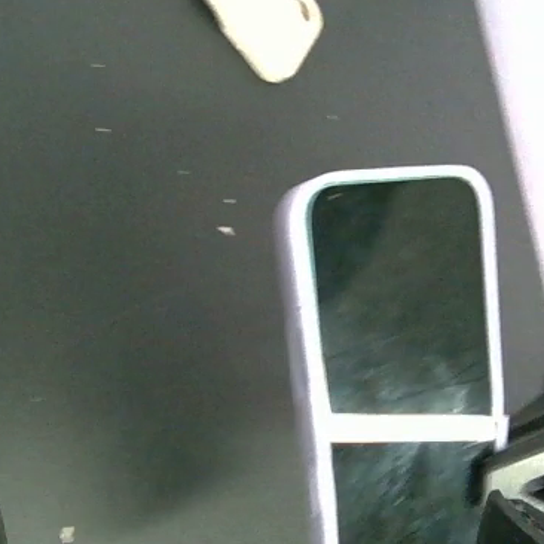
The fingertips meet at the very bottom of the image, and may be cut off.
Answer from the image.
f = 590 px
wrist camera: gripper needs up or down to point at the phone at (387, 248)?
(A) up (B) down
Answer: A
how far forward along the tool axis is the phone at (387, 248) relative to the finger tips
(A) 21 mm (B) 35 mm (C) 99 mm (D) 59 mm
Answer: C
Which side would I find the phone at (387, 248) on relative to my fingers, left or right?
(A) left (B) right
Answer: B
